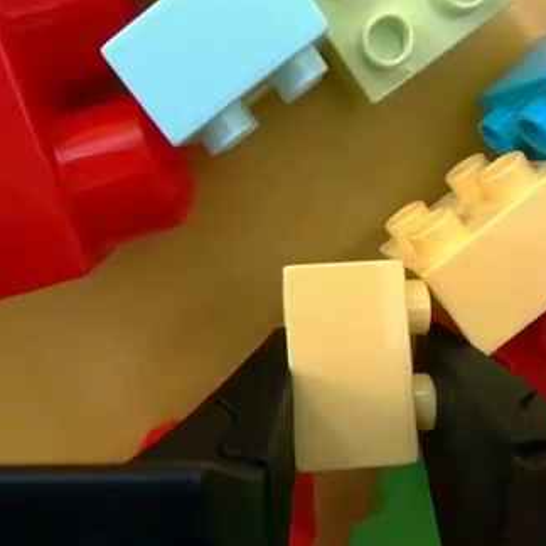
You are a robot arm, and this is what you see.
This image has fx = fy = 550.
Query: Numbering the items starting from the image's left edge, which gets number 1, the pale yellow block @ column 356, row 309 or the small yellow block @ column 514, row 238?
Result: the pale yellow block
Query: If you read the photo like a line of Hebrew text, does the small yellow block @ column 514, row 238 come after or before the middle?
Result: before
